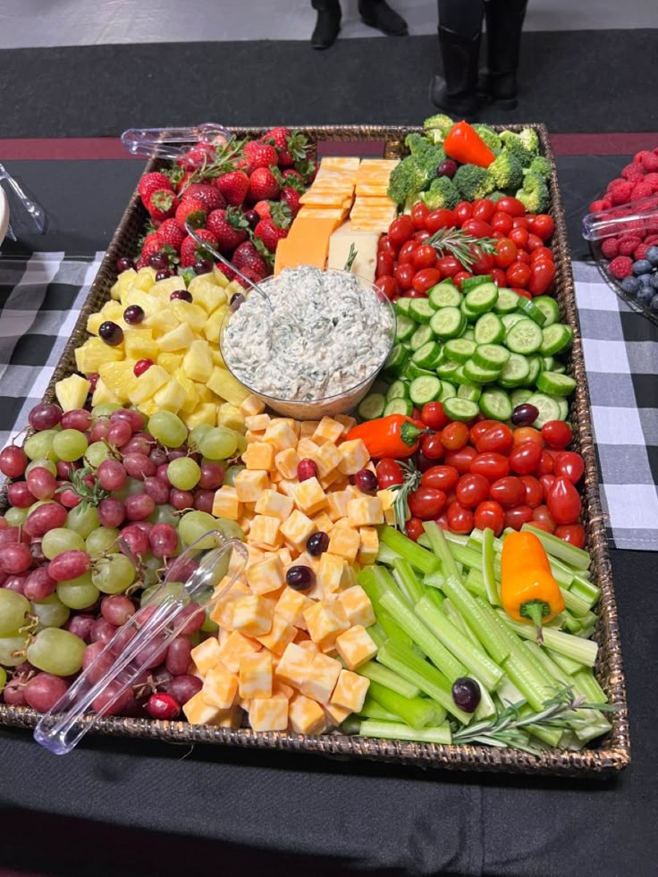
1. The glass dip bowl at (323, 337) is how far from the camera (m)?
0.679 m
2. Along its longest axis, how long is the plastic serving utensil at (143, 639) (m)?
0.177 m
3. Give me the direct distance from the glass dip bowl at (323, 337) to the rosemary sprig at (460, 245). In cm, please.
16.2 cm
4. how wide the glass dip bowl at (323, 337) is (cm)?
13.1 cm
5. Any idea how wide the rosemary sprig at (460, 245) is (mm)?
24 mm
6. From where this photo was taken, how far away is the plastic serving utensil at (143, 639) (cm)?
55.8 cm
